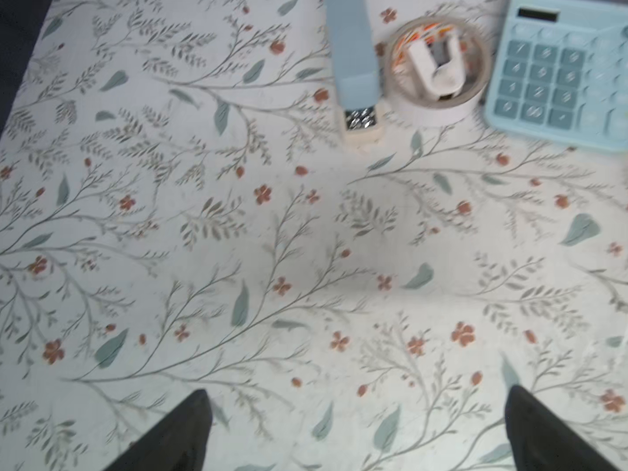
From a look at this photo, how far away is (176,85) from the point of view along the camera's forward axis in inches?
12.70

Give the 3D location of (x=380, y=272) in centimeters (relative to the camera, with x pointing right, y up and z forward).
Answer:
(5.4, -2.7, 23.0)

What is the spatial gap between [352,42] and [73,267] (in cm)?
29.5

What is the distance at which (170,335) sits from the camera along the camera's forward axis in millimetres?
257

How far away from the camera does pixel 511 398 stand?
0.08 meters

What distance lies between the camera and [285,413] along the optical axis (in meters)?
0.22

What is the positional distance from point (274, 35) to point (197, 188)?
169mm

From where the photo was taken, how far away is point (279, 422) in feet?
0.72

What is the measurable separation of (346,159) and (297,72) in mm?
104

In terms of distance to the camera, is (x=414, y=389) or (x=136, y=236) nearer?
(x=414, y=389)

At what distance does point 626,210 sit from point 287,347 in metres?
0.28

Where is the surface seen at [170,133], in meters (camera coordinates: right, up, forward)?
(-0.135, 0.092, 0.309)

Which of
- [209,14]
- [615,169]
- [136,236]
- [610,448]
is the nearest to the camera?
[610,448]

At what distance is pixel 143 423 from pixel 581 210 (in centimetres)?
37.1

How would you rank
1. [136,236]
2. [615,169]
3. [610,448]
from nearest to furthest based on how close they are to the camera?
[610,448]
[615,169]
[136,236]

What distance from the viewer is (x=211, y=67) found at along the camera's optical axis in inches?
12.56

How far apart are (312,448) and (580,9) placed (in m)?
0.39

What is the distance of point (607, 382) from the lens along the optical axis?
0.577 ft

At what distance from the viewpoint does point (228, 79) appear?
311 mm

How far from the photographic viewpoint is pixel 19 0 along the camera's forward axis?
16.81 inches

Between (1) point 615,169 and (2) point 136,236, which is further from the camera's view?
(2) point 136,236

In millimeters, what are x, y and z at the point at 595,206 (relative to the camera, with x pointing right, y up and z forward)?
(222, 21, 204)

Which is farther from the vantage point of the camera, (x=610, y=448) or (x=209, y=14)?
(x=209, y=14)
